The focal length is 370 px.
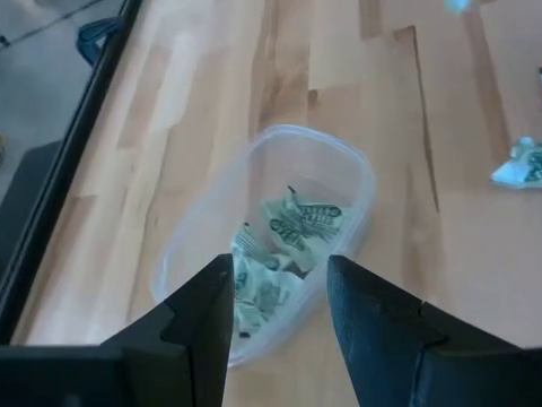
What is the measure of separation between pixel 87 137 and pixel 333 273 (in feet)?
1.339

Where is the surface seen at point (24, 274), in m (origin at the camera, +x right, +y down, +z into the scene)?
(-0.239, 0.068, 0.337)

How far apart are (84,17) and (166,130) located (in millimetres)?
3232

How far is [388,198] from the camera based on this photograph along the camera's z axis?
0.239 m

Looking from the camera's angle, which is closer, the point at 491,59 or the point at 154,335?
the point at 154,335

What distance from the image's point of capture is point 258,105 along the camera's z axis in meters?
0.328

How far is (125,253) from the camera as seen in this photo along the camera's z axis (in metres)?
0.310

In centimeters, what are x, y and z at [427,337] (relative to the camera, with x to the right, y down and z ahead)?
(2.6, 2.2, 6.2)

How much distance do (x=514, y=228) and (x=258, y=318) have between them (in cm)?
15.0

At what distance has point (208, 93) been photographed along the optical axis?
0.366 metres

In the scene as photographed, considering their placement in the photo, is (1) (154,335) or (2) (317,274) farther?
(2) (317,274)

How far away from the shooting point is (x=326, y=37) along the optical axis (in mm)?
333

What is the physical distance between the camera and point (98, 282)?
1.008ft

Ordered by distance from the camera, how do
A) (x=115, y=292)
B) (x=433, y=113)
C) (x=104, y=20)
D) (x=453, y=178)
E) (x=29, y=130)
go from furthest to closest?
(x=29, y=130) → (x=104, y=20) → (x=115, y=292) → (x=433, y=113) → (x=453, y=178)

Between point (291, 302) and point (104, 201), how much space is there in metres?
0.239

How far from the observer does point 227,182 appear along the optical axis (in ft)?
0.986

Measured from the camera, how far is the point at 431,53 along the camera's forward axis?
0.279 meters
